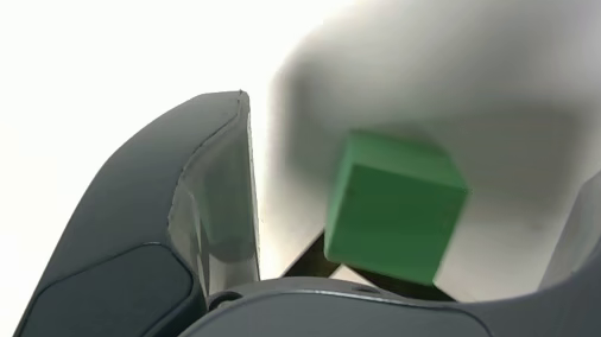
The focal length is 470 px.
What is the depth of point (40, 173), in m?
0.227
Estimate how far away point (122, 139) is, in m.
0.212
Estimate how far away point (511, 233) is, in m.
0.196
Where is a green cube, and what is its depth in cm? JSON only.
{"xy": [398, 194], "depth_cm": 15.6}
